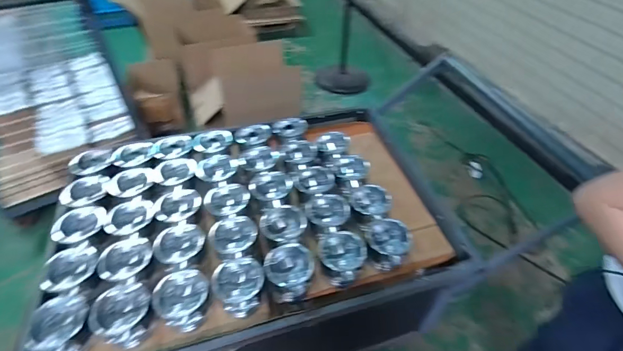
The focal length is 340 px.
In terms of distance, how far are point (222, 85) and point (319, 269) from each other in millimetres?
1423

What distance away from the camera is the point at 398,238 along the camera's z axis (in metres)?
0.910

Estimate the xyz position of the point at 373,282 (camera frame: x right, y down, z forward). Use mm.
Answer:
(167, 289, 909)

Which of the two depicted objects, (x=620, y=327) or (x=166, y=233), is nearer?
(x=620, y=327)

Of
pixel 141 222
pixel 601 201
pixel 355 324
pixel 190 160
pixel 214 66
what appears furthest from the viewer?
pixel 214 66

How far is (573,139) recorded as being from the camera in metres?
2.278

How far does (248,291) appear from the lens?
0.784 m

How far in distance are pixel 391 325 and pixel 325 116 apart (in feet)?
2.972

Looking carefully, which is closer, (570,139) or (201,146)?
(201,146)

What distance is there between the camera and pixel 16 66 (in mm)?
1938

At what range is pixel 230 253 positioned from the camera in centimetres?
85.0

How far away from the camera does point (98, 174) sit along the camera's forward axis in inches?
40.81

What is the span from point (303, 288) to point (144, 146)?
27.96 inches

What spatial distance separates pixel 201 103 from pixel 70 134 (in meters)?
0.676

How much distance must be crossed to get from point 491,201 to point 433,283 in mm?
1125

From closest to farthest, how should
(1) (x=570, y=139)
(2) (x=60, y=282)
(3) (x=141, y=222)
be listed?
(2) (x=60, y=282)
(3) (x=141, y=222)
(1) (x=570, y=139)

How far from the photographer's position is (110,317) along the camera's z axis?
2.455 feet

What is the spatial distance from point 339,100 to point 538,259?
1.738 metres

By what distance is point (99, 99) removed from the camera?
1.908 metres

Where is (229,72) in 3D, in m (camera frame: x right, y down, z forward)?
(-0.465, -0.582, 1.909)

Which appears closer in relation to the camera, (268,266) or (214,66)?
(268,266)

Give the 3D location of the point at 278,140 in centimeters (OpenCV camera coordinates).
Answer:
(-11.8, -12.6, 120.1)

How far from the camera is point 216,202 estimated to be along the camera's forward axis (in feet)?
3.140
